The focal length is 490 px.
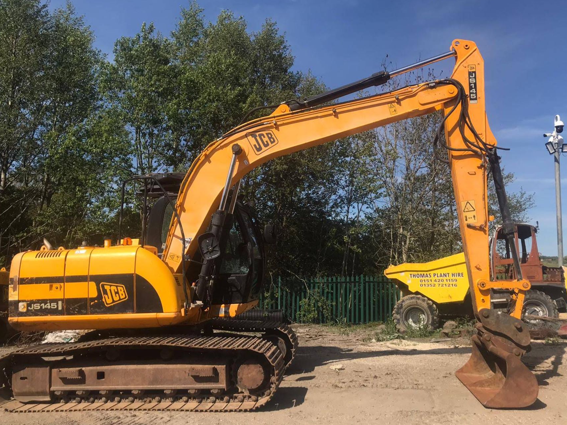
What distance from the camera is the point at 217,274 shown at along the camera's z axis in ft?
22.1

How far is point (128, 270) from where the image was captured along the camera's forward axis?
6.10 meters

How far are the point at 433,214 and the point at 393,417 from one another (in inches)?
451

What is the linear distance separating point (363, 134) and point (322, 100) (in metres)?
9.84

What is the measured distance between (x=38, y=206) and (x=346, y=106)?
1770 centimetres

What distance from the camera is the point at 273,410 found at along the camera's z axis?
5.69 metres

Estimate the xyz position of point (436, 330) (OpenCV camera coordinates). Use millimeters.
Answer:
(3633, 2808, 11525)

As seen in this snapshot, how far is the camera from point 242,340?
621 cm

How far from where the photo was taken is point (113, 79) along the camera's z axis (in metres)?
15.8

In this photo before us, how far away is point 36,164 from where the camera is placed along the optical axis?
20128 mm

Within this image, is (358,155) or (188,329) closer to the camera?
(188,329)

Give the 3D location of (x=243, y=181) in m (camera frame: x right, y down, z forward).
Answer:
(-1.21, -0.93, 14.92)

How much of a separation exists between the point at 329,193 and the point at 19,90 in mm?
12049

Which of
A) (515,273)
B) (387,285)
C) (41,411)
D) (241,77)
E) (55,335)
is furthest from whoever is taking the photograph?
(241,77)

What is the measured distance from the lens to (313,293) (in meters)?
14.4

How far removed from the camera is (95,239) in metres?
15.3

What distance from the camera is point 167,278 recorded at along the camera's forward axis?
6089 millimetres

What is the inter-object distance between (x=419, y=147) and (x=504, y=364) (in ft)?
35.8

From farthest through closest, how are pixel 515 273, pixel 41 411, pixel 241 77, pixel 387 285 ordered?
pixel 241 77
pixel 387 285
pixel 515 273
pixel 41 411

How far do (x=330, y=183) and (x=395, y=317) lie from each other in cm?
610

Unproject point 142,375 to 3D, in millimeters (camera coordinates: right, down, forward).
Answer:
(-1729, 1994, 5990)

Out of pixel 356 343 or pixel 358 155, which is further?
pixel 358 155

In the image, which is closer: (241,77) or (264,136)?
(264,136)
